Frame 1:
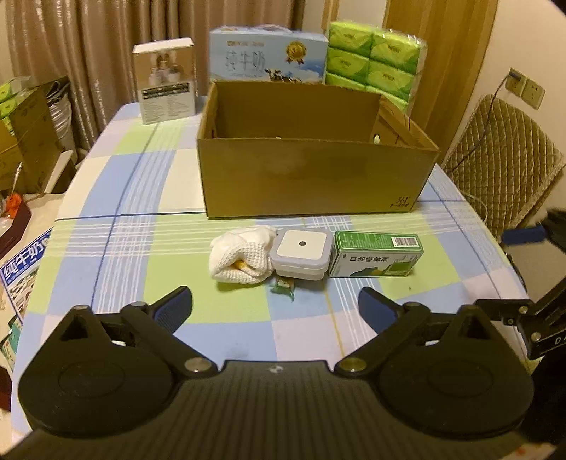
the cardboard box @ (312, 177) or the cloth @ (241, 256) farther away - The cardboard box
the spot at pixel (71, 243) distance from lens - 30.8 cm
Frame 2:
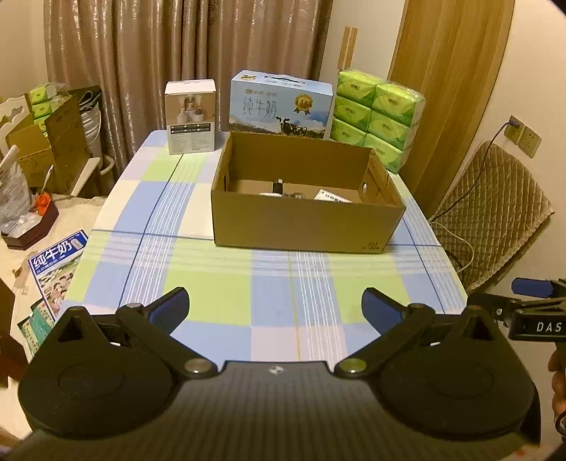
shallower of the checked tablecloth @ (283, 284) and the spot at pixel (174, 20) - The checked tablecloth @ (283, 284)
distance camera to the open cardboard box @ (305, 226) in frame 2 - 44.9 cm
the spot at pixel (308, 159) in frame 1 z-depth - 30.9 cm
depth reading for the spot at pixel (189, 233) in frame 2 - 49.8 cm
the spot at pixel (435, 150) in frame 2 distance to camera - 89.5 cm
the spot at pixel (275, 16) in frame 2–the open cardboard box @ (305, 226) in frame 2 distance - 135.4 cm
